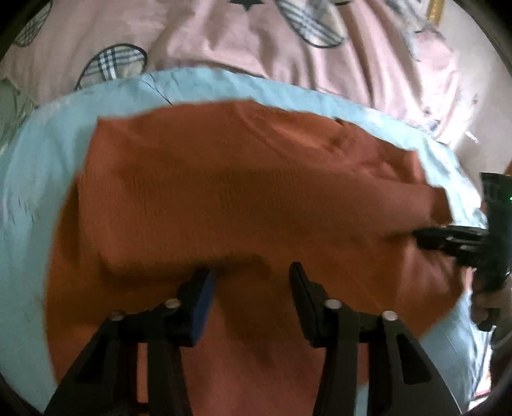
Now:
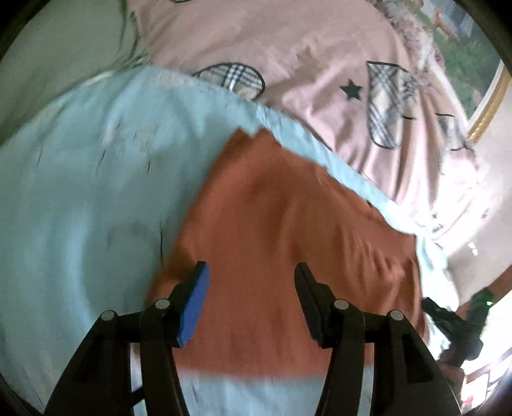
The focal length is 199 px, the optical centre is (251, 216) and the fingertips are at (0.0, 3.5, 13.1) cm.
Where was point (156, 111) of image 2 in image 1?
[33, 158]
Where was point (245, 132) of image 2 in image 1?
[114, 118]
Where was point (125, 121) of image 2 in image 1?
[12, 188]
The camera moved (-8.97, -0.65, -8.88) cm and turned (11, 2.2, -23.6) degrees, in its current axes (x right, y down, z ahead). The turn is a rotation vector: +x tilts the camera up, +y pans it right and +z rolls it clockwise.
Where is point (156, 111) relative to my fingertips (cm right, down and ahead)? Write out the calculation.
In image 1: (33, 158)
Lens distortion: too large to triangulate
Depth by eye ≈ 21.3 cm
Right of the camera ≈ -12.6 cm
Down from the camera ≈ -13.8 cm
Offset = (right, down, depth) - fingertips = (-12.6, -13.8, 21.3) - (0.0, 3.5, 13.1) = (-12.6, -17.3, 8.2) cm
Would the fingertips close on that exact spot? no
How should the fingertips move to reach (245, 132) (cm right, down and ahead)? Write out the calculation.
In image 1: (114, 118)
Lens distortion: too large to triangulate
Depth by eye ≈ 25.6 cm
Right of the camera ≈ -0.8 cm
Down from the camera ≈ -11.5 cm
Offset = (right, down, depth) - fingertips = (-0.8, -11.5, 25.6) - (0.0, 3.5, 13.1) = (-0.8, -15.0, 12.5) cm
Would the fingertips close on that exact spot? no
